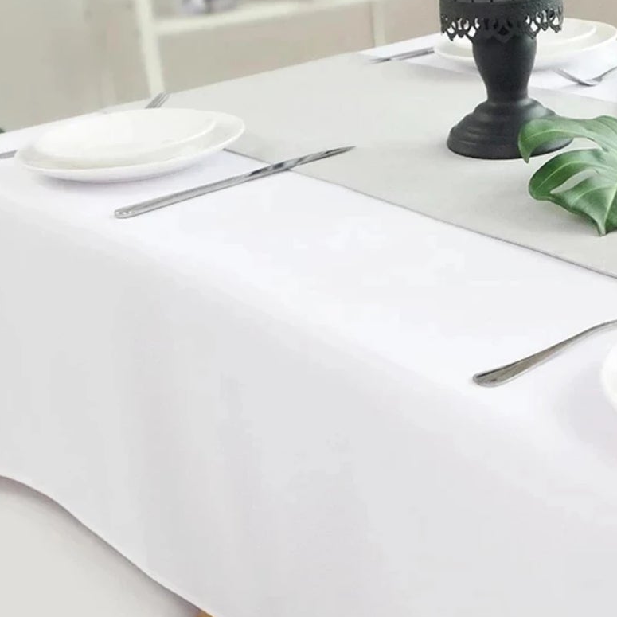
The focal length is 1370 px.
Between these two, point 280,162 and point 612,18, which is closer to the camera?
point 280,162

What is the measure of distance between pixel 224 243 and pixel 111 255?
102mm

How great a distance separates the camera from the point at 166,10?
8.53 feet

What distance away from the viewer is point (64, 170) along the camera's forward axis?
1.30 m

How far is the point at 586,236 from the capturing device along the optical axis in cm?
105

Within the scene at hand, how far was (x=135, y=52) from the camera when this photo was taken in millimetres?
2812

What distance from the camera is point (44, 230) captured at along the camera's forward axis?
1.24 meters

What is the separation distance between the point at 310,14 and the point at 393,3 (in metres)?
0.25

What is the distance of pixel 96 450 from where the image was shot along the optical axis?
122 cm

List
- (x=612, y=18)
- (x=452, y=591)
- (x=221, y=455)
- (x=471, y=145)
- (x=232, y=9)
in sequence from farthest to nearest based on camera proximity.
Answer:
(x=612, y=18)
(x=232, y=9)
(x=471, y=145)
(x=221, y=455)
(x=452, y=591)

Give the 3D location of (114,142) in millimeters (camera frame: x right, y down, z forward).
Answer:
(-198, -170, 1416)

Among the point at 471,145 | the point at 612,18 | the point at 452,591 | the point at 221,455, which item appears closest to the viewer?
the point at 452,591

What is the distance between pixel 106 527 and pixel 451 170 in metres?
0.44

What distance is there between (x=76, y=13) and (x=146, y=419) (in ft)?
5.88

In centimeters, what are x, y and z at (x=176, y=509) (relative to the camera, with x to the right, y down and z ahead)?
(-11, 16, 113)

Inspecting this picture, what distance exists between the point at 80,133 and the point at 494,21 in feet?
1.50

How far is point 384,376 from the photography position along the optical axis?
2.88 ft

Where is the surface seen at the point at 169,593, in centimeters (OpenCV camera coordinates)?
(-12, 24, 118)

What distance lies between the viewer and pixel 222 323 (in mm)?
1027

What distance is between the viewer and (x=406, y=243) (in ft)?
3.55

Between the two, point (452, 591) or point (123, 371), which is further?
point (123, 371)

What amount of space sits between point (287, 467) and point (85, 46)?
1968mm

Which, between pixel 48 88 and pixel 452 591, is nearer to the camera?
pixel 452 591
